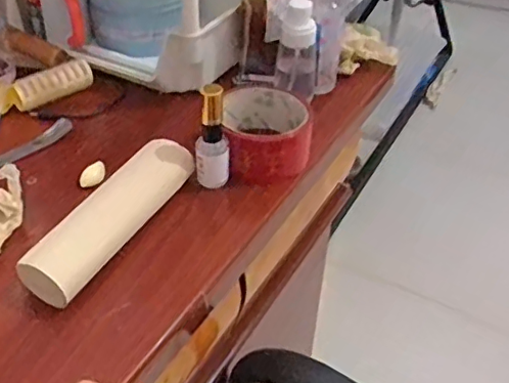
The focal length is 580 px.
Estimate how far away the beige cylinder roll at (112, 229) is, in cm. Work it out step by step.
Edges: (32, 293), (181, 145)
True size: about 16.2 cm
Size in the image = sqrt((181 - 32)^2 + (293 - 145)^2) = 210 px
Distance from the camera = focal length * true size / size in the image = 580 * 16.2 / 210 = 44.7 cm
